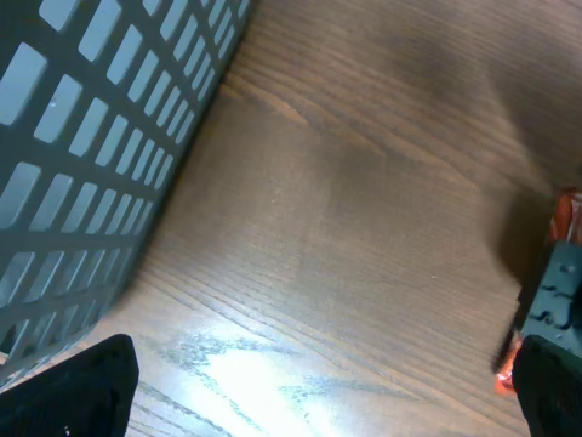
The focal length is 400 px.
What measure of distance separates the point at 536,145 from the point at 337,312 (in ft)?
0.748

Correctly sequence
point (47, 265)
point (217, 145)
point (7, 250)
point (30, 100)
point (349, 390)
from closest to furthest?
point (30, 100), point (7, 250), point (47, 265), point (349, 390), point (217, 145)

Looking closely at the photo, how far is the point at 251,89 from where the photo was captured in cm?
35.0

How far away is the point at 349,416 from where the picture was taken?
0.318 metres

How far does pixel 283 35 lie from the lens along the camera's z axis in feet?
1.157

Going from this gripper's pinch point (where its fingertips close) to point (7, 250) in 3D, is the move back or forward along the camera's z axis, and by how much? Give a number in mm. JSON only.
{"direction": "forward", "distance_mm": 68}

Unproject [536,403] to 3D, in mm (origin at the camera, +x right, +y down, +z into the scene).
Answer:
(53, 40, 81)

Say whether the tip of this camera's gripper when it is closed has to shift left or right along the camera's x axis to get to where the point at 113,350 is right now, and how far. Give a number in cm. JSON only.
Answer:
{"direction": "left", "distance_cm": 4.6}

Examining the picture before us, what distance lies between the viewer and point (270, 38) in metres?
0.353

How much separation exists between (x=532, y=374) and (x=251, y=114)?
306mm

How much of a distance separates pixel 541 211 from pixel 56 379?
36.1 centimetres

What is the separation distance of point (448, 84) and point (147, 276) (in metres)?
0.308

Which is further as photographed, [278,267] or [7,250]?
[278,267]

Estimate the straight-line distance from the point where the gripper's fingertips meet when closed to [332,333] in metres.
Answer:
0.240

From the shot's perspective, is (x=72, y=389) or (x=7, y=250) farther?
(x=7, y=250)

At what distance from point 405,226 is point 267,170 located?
128 mm

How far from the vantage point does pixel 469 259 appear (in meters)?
0.324

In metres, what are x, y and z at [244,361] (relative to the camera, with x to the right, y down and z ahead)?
(-0.038, 0.117, 0.327)

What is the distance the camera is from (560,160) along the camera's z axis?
0.326 metres

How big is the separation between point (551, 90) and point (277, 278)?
0.968 ft

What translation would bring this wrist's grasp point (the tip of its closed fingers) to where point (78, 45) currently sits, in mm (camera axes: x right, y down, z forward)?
(-85, -98, 56)

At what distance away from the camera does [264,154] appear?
0.343 m

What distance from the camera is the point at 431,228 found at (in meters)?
0.328

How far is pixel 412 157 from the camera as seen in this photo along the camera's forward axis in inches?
13.19

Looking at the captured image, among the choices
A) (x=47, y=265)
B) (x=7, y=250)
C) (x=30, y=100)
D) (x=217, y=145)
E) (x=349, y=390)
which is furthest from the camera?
(x=217, y=145)

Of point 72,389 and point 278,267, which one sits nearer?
point 72,389

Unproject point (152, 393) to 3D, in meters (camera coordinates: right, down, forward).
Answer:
(-0.113, 0.143, 0.329)
